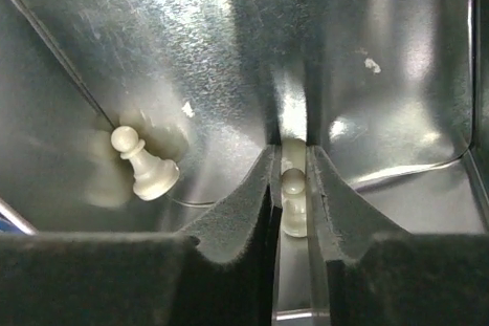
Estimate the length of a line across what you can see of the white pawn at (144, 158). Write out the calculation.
Real size ≈ 2.4 cm
Opposite edges: (129, 127), (163, 194)
Size in pixels = √((163 - 129)² + (194 - 127)²) = 75 px
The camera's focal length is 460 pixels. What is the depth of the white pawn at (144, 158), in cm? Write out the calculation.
Distance = focal length · real size / size in pixels = 460 · 2.4 / 75 = 14.7 cm
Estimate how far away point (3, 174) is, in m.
0.097
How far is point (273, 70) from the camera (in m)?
0.131
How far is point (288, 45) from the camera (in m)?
0.125
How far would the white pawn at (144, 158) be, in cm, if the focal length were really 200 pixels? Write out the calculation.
Distance = focal length · real size / size in pixels = 200 · 2.4 / 75 = 6.4 cm
